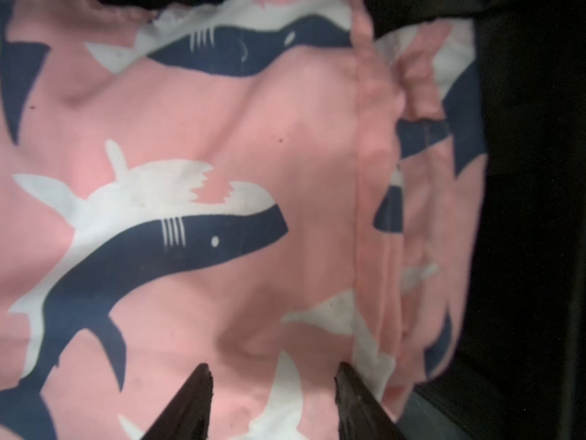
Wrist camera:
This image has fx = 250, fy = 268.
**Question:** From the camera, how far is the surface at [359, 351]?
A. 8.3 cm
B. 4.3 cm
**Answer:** A. 8.3 cm

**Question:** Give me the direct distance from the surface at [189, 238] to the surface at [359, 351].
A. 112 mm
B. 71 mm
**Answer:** B. 71 mm

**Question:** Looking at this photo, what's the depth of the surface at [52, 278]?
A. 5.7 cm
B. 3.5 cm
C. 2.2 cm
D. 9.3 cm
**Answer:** D. 9.3 cm

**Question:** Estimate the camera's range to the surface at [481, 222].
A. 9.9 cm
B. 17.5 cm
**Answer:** A. 9.9 cm

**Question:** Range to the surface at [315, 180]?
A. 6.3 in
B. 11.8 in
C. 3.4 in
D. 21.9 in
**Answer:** C. 3.4 in

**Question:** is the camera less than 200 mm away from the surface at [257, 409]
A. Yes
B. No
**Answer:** A. Yes

